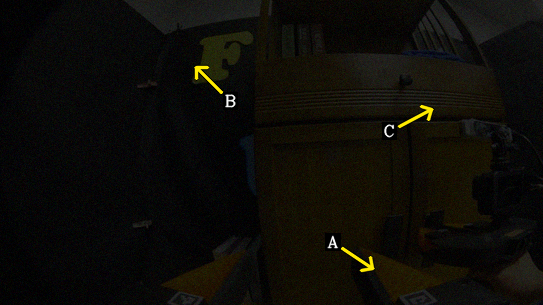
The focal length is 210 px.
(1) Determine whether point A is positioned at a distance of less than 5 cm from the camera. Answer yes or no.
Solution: no
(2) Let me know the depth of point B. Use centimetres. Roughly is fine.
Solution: 90 cm
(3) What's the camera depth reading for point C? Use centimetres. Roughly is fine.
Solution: 29 cm
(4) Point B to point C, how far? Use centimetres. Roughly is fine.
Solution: 98 cm
